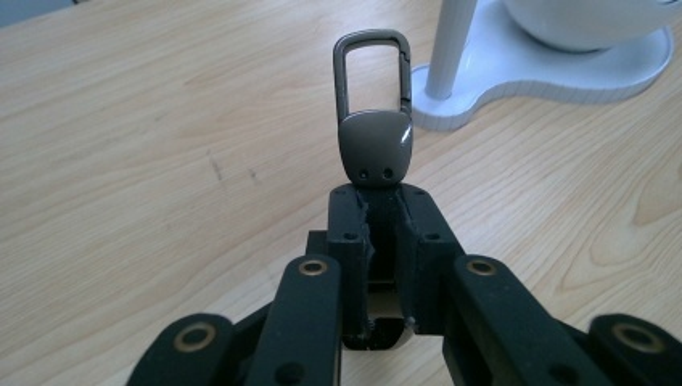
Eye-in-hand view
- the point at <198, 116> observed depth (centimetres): 27.1
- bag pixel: bag not found
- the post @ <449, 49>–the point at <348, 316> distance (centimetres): 19.9
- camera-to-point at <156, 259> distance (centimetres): 21.1
